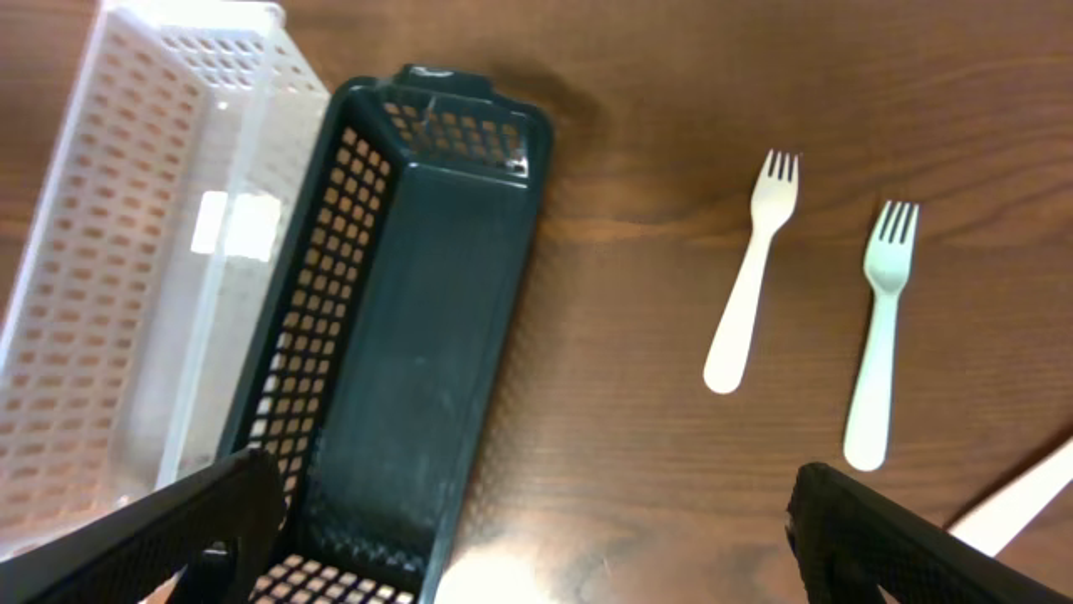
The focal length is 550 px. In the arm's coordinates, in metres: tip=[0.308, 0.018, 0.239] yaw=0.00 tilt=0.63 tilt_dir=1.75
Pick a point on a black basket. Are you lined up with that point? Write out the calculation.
Black basket: pixel (403, 336)
Spot straight below the gripper: (584, 433)
Offset right in the picture ≈ -0.116 m
Offset up in the picture ≈ 0.060 m
Picture right, in the arm's axes = (cos(yaw), sin(yaw)) = (cos(0.00), sin(0.00)) = (1.000, 0.000)
Picture up, in the arm's axes = (-sin(yaw), cos(yaw)) = (0.000, 1.000)
Move = offset right · picture right + offset up · picture up = -0.116 · (1.000, 0.000) + 0.060 · (0.000, 1.000) = (-0.116, 0.060) m
New position = tip + move = (0.308, 0.018) + (-0.116, 0.060) = (0.192, 0.078) m
Distance to move = √((-0.116)² + 0.060²) = 0.131 m
Lined up (within 0.02 m)? 0.131 ≥ 0.02, so no
